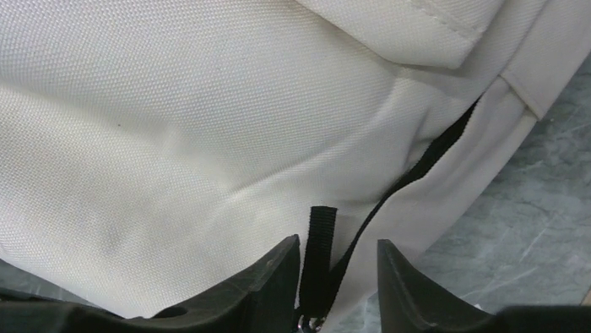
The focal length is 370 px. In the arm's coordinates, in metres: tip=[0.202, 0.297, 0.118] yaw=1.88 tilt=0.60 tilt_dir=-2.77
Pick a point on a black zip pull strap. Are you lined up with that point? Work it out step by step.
Black zip pull strap: pixel (320, 242)
Spot straight below the gripper: (340, 230)
Gap right in the image ~ -0.008 m
Gap up in the image ~ -0.002 m
Image right, in the arm's axes = (cos(yaw), sin(yaw)) = (cos(1.88), sin(1.88)) = (-0.304, 0.953)
Image up, in the arm's axes = (-sin(yaw), cos(yaw)) = (-0.953, -0.304)
Move = gap right * image right + gap up * image up = -0.008 * (-0.304, 0.953) + (-0.002) * (-0.953, -0.304) = (0.004, -0.007) m
New position = tip + move = (0.202, 0.297) + (0.004, -0.007) = (0.206, 0.290) m
Distance to move = sqrt(0.004**2 + (-0.007)**2) = 0.008 m
Lined up (within 0.02 m)? 0.008 < 0.02, so yes
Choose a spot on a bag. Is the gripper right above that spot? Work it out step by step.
Bag: pixel (171, 125)
Spot straight below the gripper: (340, 230)
Gap right in the image ~ -0.061 m
Gap up in the image ~ 0.049 m
Image right, in the arm's axes = (cos(yaw), sin(yaw)) = (cos(1.88), sin(1.88)) = (-0.304, 0.953)
Image up, in the arm's axes = (-sin(yaw), cos(yaw)) = (-0.953, -0.304)
Move = gap right * image right + gap up * image up = -0.061 * (-0.304, 0.953) + 0.049 * (-0.953, -0.304) = (-0.028, -0.073) m
New position = tip + move = (0.202, 0.297) + (-0.028, -0.073) = (0.174, 0.224) m
Distance to move = sqrt((-0.028)**2 + (-0.073)**2) = 0.078 m
Lined up (within 0.02 m)? 0.078 >= 0.02, so no
